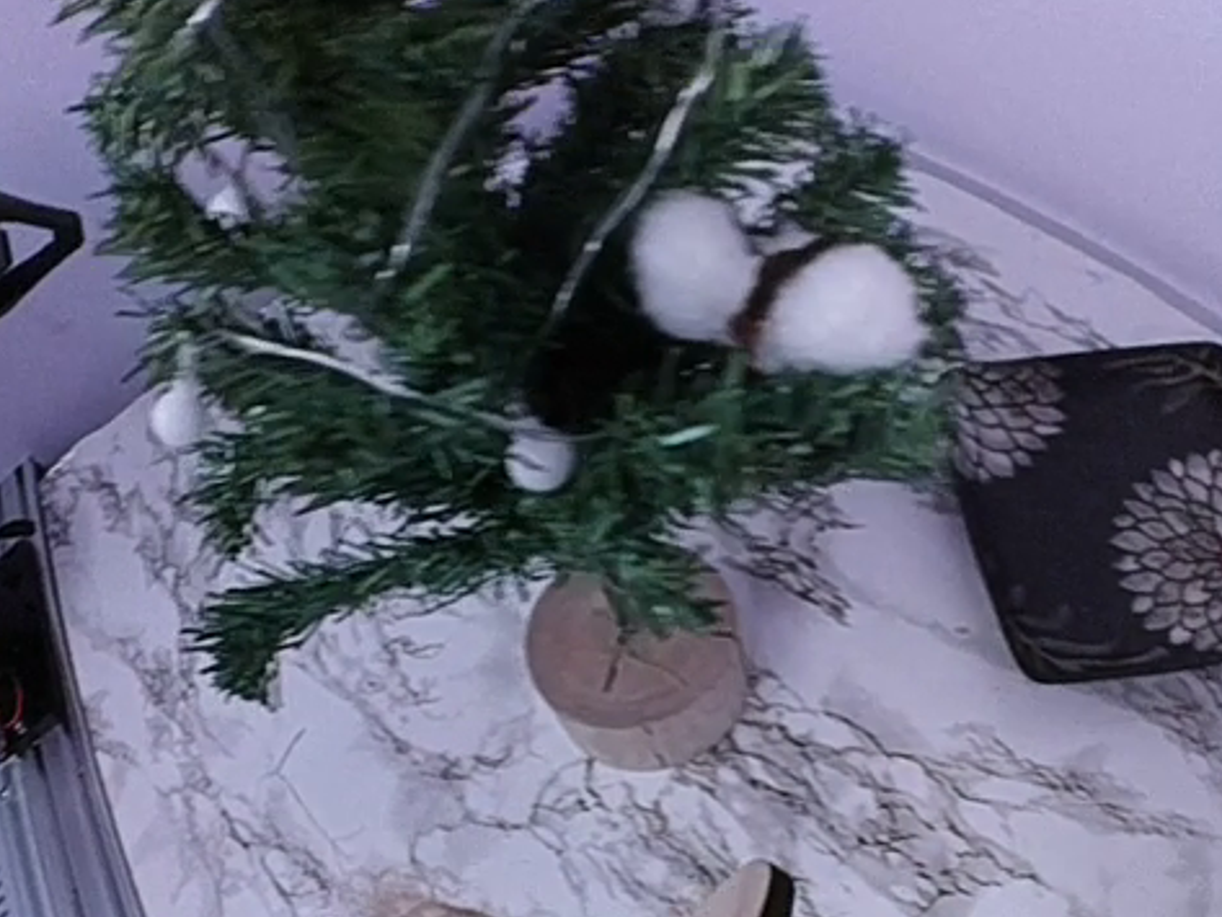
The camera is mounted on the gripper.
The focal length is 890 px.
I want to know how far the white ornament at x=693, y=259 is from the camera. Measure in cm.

20.0 cm

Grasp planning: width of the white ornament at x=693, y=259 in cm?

3.0 cm

